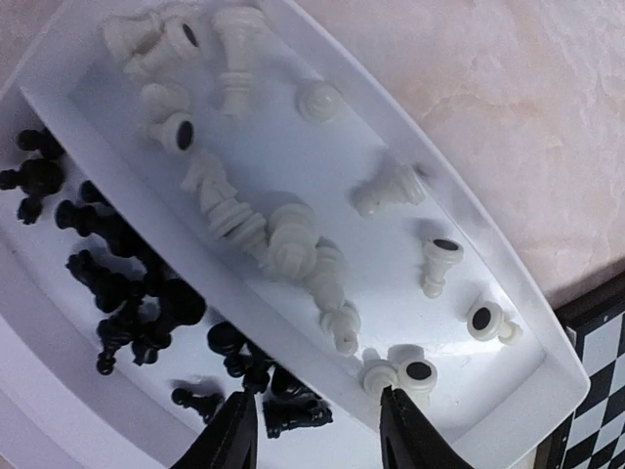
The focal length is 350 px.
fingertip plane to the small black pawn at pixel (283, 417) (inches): 1.1
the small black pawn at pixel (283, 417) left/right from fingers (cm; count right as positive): -1.4
